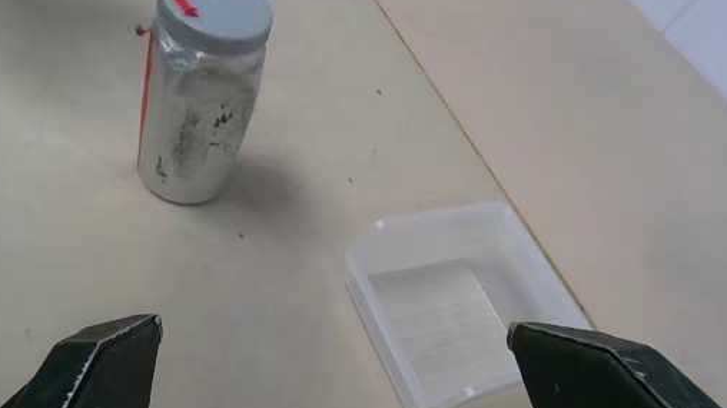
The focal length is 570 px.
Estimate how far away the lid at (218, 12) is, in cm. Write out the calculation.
Actual span ≈ 4.9 cm
Edge pixels: (158, 0), (270, 23)
Span in the image = √((270 - 158)² + (23 - 0)²) = 114 px
Depth = focal length · actual span / span in the image = 570 · 4.9 / 114 = 24.5 cm
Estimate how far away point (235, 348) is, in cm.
28.4
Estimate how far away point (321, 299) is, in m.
0.316
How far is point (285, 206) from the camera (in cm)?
34.4
